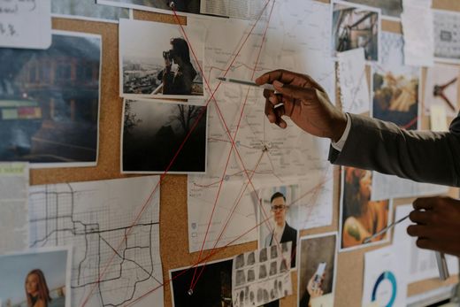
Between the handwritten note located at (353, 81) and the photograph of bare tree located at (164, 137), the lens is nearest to the photograph of bare tree.
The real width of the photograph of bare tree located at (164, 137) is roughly thirteen centimetres.
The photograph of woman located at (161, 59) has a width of twelve centimetres.
